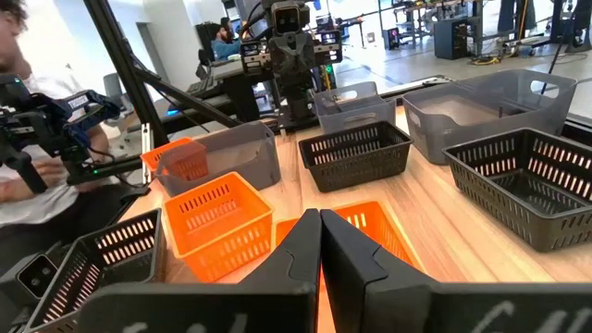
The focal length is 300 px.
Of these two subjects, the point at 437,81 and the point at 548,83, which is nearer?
the point at 548,83

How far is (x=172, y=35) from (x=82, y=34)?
1.180m

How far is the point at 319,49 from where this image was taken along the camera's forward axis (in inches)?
21.92

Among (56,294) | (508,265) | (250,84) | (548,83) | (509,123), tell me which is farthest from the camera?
(250,84)

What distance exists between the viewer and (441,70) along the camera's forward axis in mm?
3595

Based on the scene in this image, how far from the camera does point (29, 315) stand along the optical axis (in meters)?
0.355

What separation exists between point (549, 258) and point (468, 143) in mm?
150

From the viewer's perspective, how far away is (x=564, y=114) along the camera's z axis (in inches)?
15.66

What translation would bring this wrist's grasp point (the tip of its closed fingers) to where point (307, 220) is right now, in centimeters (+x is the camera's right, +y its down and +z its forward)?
(-0.6, -0.2, -1.6)

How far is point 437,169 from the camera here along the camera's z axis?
42.9 cm

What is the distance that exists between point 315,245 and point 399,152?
1.223 ft

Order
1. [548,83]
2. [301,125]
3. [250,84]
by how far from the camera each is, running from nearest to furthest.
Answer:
1. [548,83]
2. [301,125]
3. [250,84]

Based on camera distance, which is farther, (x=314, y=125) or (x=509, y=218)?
(x=314, y=125)

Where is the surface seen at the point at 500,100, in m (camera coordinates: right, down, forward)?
(0.355, -0.117, 0.509)

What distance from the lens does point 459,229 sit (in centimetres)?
32.0

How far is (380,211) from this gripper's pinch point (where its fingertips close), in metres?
0.197

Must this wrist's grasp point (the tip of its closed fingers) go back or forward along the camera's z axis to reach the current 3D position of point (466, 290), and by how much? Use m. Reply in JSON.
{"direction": "back", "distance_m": 0.075}

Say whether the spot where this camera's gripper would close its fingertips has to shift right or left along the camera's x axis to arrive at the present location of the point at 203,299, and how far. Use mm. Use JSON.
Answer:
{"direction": "left", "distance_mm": 21}

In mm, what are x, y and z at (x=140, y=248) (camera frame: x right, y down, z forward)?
(-214, 111, 415)

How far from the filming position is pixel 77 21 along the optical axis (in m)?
3.290

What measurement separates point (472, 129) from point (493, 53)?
4395 mm

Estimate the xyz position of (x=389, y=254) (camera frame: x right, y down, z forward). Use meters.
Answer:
(0.022, 0.020, 0.069)

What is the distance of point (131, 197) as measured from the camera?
0.607 metres

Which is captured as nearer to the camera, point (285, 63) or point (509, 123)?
point (509, 123)

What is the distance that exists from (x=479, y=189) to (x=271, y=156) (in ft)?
0.963

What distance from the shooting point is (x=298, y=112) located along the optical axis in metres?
0.727

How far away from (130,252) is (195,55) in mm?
4506
